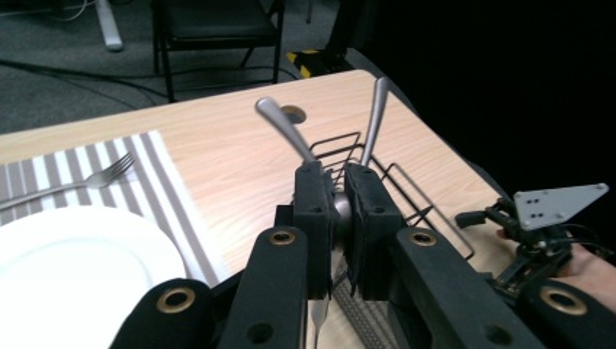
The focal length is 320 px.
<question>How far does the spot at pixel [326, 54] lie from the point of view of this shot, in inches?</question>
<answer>70.1 inches</answer>
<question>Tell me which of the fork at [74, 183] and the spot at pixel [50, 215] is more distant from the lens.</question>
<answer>the fork at [74, 183]</answer>
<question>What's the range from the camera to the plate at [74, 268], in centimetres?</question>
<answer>31.7 centimetres</answer>
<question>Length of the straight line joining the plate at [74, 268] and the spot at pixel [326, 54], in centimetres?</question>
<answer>169.1 centimetres</answer>
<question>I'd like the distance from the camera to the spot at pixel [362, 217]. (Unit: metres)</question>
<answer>0.081 metres</answer>
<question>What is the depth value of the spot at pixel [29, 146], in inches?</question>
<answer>15.8 inches</answer>
